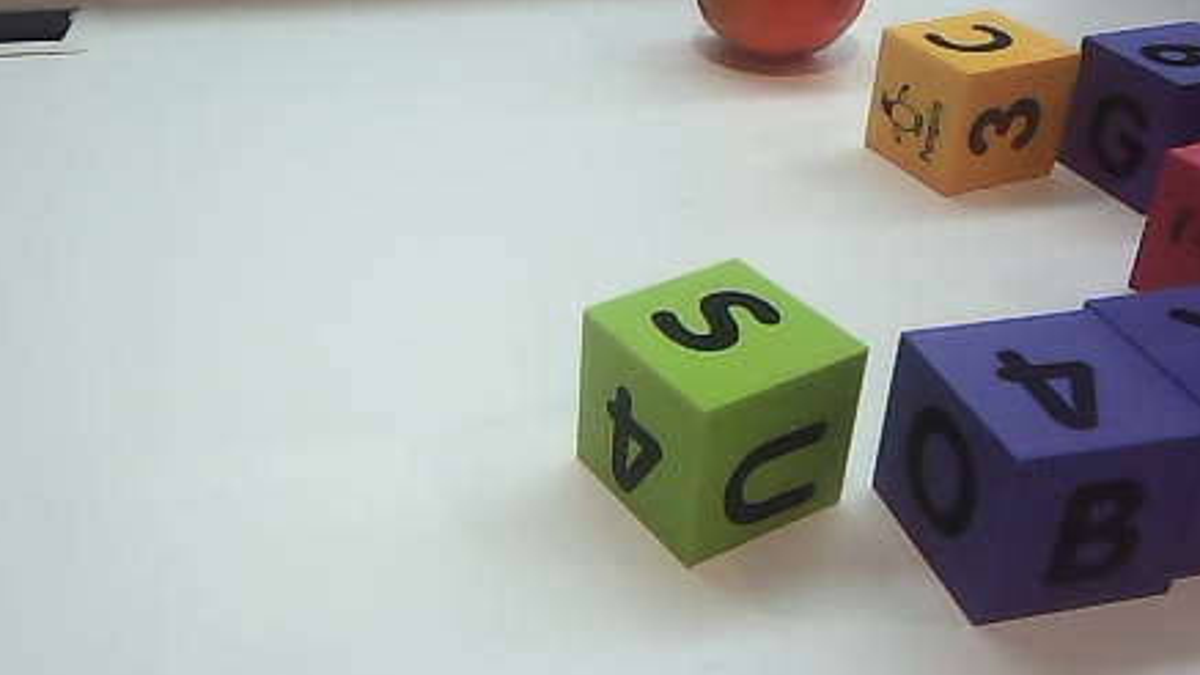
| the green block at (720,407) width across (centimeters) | 8 |
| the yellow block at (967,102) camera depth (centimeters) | 45 |
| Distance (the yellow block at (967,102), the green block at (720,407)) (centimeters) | 23 |
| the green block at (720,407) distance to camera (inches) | 11 |
